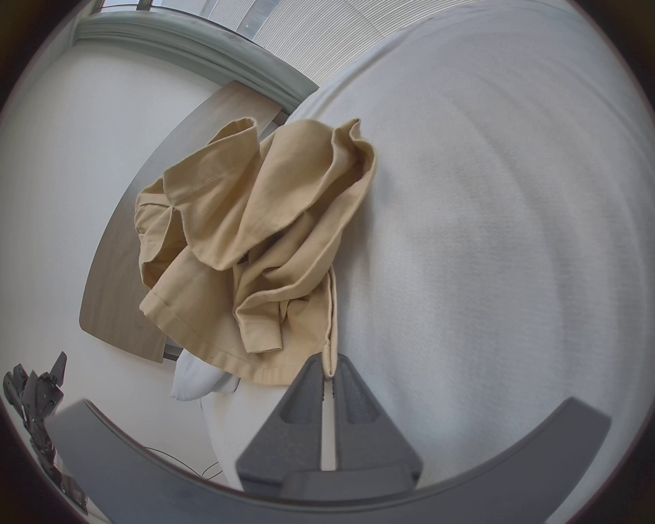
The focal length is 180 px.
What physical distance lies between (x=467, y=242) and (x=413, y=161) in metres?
0.065

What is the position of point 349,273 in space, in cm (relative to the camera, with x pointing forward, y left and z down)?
(10.5, -1.4, 0.7)

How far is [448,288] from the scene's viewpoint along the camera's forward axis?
2.41 inches

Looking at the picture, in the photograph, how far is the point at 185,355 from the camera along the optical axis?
0.163m

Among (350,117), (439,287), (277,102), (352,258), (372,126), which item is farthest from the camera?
(277,102)

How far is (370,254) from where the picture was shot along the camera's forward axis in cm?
9.8

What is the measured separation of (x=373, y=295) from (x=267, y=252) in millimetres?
61

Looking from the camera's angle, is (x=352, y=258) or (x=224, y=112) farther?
(x=224, y=112)

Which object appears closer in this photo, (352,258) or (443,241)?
(443,241)

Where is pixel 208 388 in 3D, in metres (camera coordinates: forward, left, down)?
(0.144, 0.128, 0.136)

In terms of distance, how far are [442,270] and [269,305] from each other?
101 millimetres

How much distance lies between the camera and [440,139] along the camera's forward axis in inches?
3.29

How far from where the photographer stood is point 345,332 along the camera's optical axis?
0.301 feet

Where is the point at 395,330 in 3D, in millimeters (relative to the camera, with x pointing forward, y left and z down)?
(72, -30, 30)

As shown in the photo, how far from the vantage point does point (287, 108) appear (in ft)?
2.947

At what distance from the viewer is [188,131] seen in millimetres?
573

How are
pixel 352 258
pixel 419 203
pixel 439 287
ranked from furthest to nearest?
pixel 352 258 → pixel 419 203 → pixel 439 287

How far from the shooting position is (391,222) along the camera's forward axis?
0.308ft

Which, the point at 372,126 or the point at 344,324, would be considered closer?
the point at 344,324

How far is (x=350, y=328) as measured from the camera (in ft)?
0.297

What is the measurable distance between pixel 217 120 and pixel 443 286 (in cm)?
112.0

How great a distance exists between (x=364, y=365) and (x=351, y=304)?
3.3cm

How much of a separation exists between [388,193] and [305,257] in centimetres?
6.5
